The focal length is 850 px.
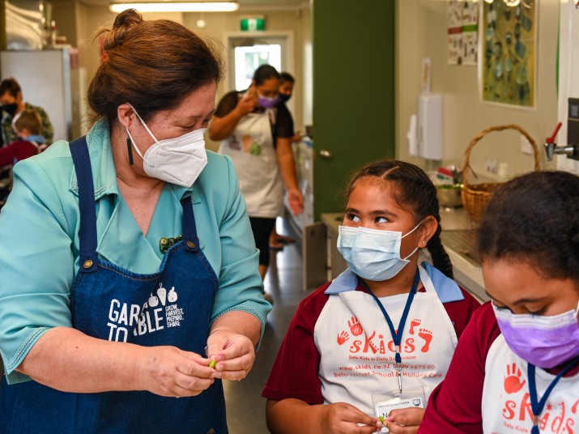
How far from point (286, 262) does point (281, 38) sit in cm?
607

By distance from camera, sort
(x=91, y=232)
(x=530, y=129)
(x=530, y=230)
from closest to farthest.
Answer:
(x=530, y=230) → (x=91, y=232) → (x=530, y=129)

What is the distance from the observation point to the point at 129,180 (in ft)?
5.43

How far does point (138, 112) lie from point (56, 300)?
0.39 m

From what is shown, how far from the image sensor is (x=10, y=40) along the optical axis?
352 inches

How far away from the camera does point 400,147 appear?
225 inches

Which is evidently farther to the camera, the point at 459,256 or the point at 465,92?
the point at 465,92

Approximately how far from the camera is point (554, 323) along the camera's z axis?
3.97 ft

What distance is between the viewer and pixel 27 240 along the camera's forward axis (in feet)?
4.79

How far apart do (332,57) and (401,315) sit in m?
3.92

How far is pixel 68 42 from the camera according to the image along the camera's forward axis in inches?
453

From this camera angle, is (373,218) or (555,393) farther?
(373,218)

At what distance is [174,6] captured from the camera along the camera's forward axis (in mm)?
9159

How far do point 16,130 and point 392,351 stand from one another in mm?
5699

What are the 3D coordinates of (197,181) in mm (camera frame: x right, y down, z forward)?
(-184, -71, 1705)

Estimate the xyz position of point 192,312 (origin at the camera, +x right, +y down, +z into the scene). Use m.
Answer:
(-0.18, 0.18, 1.59)

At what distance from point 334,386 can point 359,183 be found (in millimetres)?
469

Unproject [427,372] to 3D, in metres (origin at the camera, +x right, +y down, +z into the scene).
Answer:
(0.29, 0.33, 1.80)

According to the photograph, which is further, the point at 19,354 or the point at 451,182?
the point at 451,182

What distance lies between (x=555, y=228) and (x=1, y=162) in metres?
5.92

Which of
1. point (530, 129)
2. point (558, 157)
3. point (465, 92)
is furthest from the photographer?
point (465, 92)

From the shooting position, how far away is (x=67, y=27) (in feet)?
37.5

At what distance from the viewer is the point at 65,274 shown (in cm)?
149
